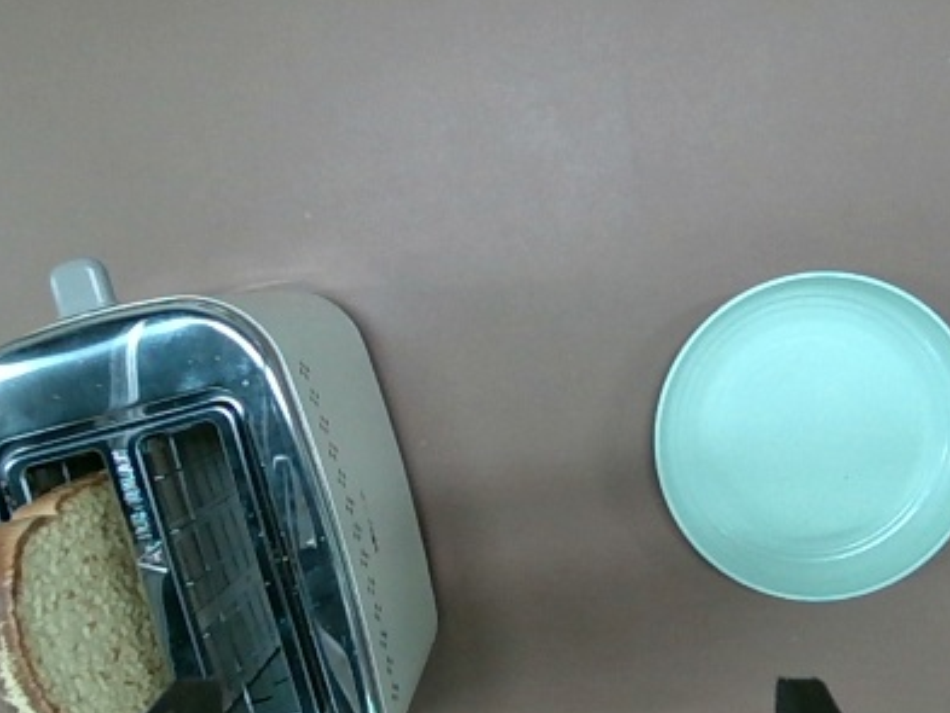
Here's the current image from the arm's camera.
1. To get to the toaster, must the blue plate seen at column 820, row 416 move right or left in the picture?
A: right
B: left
B: left
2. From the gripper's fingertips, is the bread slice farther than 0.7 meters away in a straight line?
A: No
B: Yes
A: No
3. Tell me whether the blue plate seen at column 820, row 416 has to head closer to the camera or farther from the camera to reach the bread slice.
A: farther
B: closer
B: closer
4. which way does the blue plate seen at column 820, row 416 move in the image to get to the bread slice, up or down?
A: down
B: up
A: down
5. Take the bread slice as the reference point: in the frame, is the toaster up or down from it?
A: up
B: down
A: up
